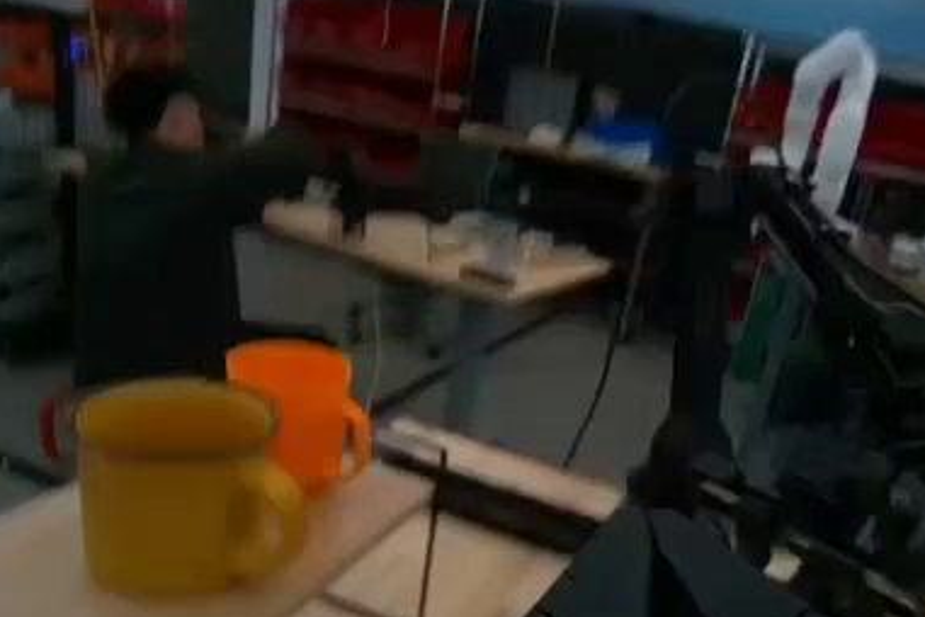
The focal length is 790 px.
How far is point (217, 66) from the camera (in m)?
4.29
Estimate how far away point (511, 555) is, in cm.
82.9
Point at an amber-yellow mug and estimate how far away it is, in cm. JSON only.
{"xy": [183, 489], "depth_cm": 41.8}
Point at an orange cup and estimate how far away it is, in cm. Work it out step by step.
Position in the image: (297, 372)
Edges: (273, 341), (343, 469)
Apparent size = sqrt((343 - 273)^2 + (469 - 341)^2) = 146 px
True size: about 11.0 cm
Depth = focal length * true size / apparent size = 790 * 11.0 / 146 = 59.5 cm
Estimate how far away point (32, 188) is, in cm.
293.7
